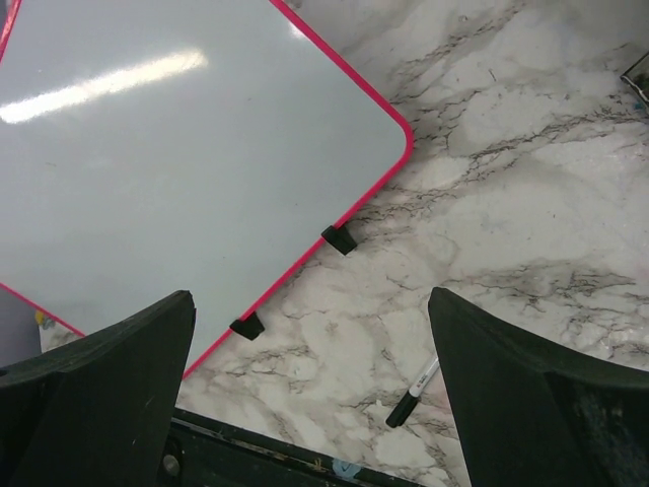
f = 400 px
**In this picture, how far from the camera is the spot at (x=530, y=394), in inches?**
Seen from the camera, the spot at (x=530, y=394) lies at a depth of 3.1 in.

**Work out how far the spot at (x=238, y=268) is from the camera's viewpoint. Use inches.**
The camera sees the spot at (x=238, y=268) at a depth of 15.3 in.

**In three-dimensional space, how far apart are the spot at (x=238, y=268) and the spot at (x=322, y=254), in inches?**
Measured point to point, the spot at (x=238, y=268) and the spot at (x=322, y=254) are 3.3 in apart.

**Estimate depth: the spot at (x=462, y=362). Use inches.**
In camera coordinates, the spot at (x=462, y=362) has a depth of 4.6 in.

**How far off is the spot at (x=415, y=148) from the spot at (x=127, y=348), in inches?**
The distance of the spot at (x=127, y=348) from the spot at (x=415, y=148) is about 11.7 in.

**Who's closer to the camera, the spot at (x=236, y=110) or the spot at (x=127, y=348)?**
Of the spot at (x=236, y=110) and the spot at (x=127, y=348), the camera is closer to the spot at (x=127, y=348).

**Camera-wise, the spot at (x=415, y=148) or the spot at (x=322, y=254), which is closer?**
In the comparison between the spot at (x=415, y=148) and the spot at (x=322, y=254), the closer to the camera is the spot at (x=415, y=148).

